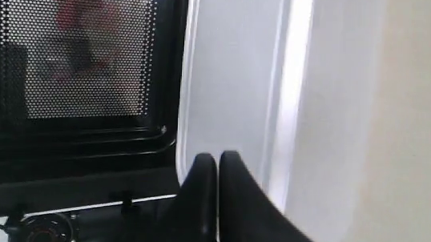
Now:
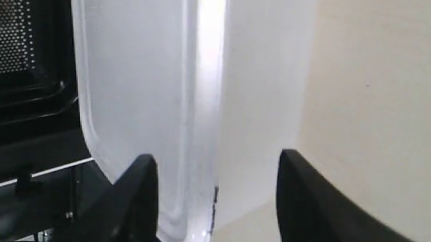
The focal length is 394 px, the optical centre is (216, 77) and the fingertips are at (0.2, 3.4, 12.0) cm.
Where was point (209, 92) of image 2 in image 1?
[285, 142]
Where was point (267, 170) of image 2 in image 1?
[333, 218]
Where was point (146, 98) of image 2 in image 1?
[234, 142]
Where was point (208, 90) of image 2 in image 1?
[284, 140]
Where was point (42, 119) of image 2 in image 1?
[145, 155]
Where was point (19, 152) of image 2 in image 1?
[125, 179]
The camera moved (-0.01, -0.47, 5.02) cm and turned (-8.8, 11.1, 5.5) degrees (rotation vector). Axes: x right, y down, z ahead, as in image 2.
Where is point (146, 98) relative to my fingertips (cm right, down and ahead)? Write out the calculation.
In image 1: (234, 142)
Lens distortion: small
Corrected for the turn = (234, 142) rotated by (8.8, -11.1, -5.5) degrees = (161, 83)
Shift in x = 161 - 146 = 15 px
Pixels from centre = 161 - 216 = -55 px
Depth = (focal length * move right - pixels from centre * move ahead) / shift = (394 * (-0.01) - (-55) * 5.02) / 15 = (-3.94 - (-276.1)) / 15 = 272.16 / 15 = 18.1 cm
Right of the camera = (x - centre x) * depth / focal length = (146 - 216) * 18.1 / 394 = -3.2 cm
Down from the camera = (y - centre y) * depth / focal length = (98 - 77) * 18.1 / 394 = 1.0 cm
Offset = (right, down, depth) - fingertips = (-3.2, 1.0, 18.1) - (0.2, 3.4, 12.0) = (-3.4, -2.4, 6.1) cm
Would closing now pinch that exact spot? no
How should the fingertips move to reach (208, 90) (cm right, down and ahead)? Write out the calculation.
In image 1: (284, 140)
Lens distortion: small, but the shift is too small to rely on once the turn is undone
Depth by eye ≈ 14.1 cm
Right of the camera = (x - centre x) * depth / focal length = (208 - 216) * 14.1 / 394 = -0.3 cm
Down from the camera = (y - centre y) * depth / focal length = (90 - 77) * 14.1 / 394 = 0.5 cm
Offset = (right, down, depth) - fingertips = (-0.3, 0.5, 14.1) - (0.2, 3.4, 12.0) = (-0.5, -2.9, 2.1) cm
Would closing now pinch that exact spot? no
